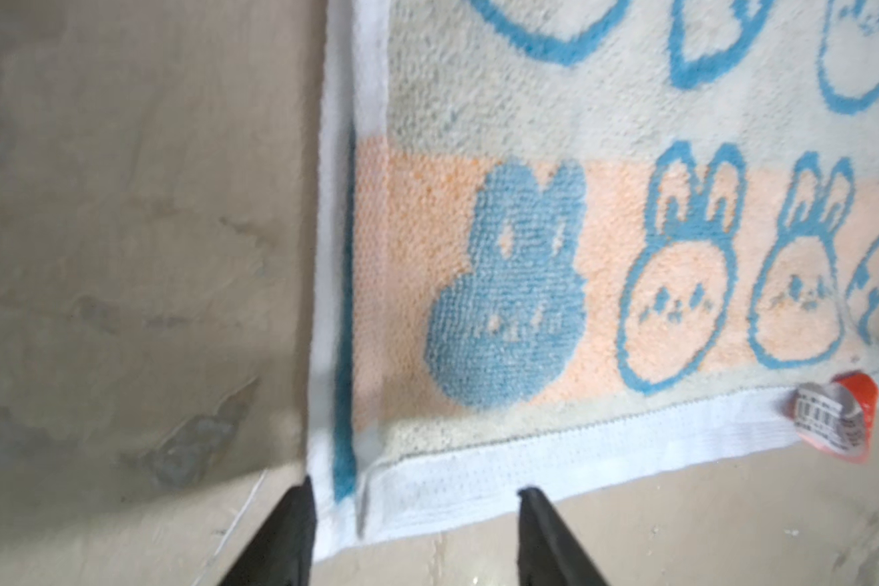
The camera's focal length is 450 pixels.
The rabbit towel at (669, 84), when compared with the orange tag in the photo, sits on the left.
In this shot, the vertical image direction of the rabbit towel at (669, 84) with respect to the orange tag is up.
